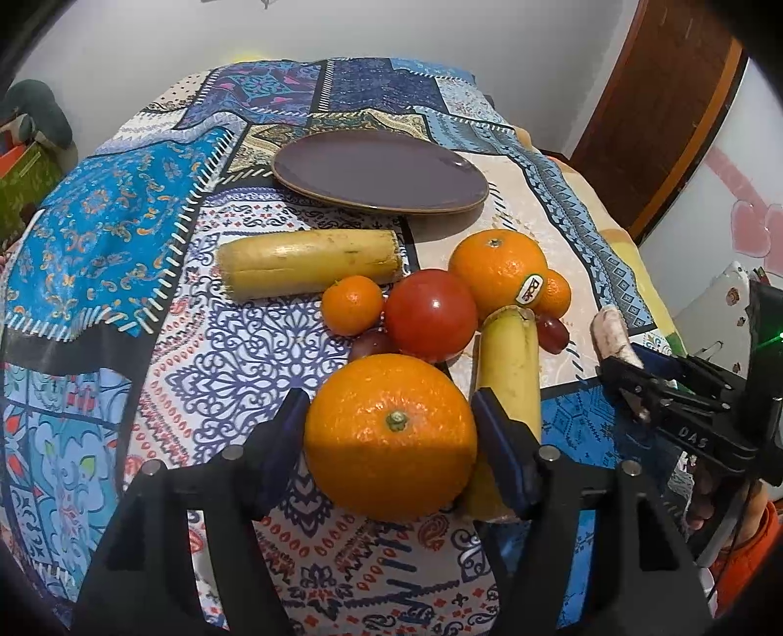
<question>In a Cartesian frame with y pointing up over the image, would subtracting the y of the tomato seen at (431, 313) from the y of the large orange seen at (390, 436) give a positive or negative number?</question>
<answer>negative</answer>
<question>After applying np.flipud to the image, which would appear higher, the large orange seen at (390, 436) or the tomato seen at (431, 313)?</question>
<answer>the large orange</answer>
